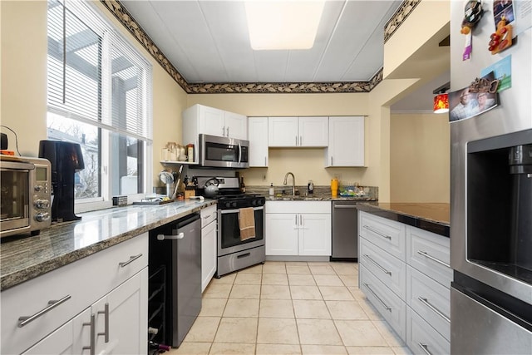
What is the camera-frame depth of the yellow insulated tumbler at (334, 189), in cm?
366.4
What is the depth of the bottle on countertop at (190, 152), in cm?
314.1
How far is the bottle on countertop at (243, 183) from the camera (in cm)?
374.6
